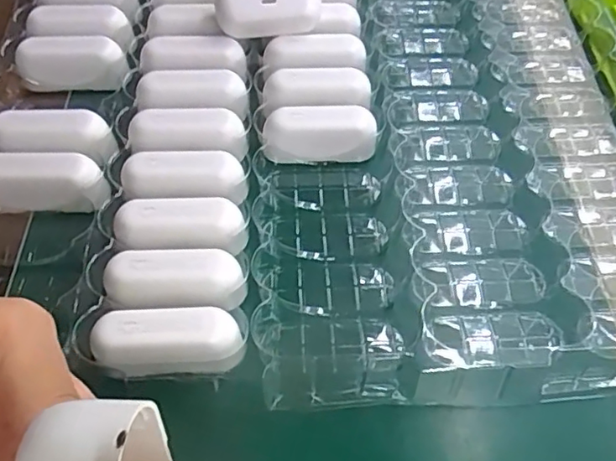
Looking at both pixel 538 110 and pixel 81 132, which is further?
pixel 538 110

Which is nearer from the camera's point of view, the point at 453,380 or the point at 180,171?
the point at 453,380

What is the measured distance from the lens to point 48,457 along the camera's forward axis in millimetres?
124

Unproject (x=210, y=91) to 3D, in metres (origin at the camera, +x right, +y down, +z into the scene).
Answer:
(-0.056, -0.079, 0.328)

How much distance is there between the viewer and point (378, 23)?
38.8cm

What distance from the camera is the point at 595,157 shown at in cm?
33.6

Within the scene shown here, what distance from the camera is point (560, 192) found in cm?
32.1

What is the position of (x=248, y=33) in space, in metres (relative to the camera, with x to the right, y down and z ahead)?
(-0.036, -0.119, 0.347)

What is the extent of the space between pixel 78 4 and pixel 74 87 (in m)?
0.06

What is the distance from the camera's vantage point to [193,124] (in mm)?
315

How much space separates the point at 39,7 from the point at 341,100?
0.671 ft

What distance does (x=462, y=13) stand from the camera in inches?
15.90

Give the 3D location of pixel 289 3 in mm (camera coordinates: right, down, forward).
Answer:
(-11, -134, 339)

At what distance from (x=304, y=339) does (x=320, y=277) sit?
36mm

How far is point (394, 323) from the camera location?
0.913 feet

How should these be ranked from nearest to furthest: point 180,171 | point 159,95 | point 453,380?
point 453,380
point 180,171
point 159,95

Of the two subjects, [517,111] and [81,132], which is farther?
[517,111]

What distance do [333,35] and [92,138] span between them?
0.16 metres

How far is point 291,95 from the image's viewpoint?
0.33 m

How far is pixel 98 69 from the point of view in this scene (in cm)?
34.7

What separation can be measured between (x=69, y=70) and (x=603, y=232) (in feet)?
1.05

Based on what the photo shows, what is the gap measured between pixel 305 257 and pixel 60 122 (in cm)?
15.2

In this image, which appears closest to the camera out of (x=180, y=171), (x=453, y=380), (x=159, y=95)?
(x=453, y=380)
